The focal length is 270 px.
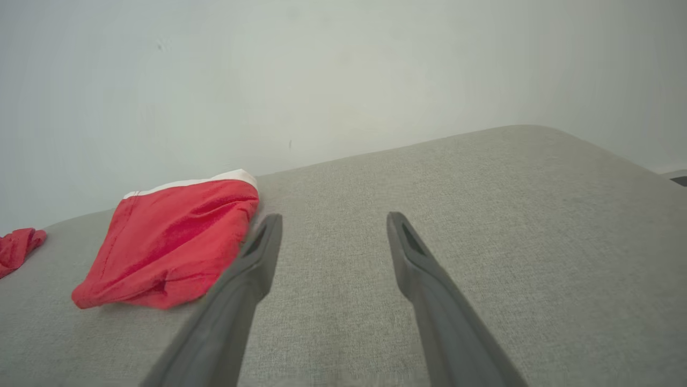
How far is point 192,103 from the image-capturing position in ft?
1.818

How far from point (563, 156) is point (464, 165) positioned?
4.66 inches

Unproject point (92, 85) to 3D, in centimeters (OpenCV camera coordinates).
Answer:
(-53.7, -27.4, 53.1)

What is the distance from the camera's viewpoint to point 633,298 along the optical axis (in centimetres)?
16.0

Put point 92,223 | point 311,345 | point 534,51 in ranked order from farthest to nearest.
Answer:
point 534,51 → point 92,223 → point 311,345

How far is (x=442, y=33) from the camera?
49.0cm

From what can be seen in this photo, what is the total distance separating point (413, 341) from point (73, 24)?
79.5 centimetres

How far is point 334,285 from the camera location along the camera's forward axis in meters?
0.216

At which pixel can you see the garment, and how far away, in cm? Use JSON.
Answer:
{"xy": [171, 248], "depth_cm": 26.1}

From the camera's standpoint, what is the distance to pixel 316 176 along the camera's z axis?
0.398 metres

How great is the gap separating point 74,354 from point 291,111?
50.8 centimetres

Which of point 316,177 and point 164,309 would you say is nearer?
point 164,309

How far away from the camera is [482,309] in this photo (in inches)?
6.92

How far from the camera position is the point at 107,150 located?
0.606m

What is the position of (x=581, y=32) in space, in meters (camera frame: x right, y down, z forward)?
(0.469, -0.357, 0.481)

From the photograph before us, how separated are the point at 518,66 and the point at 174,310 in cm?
70.1

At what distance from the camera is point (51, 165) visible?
2.050ft

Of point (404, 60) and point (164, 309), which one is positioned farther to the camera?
point (404, 60)
